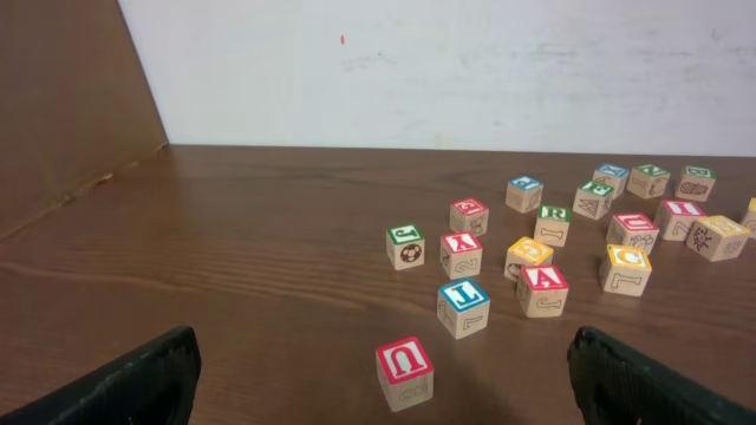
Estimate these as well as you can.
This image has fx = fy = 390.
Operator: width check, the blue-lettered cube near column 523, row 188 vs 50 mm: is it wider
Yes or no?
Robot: no
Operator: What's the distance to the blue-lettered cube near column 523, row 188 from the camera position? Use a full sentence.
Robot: From the viewpoint of this photo, the blue-lettered cube near column 523, row 188 is 43.0 cm away.
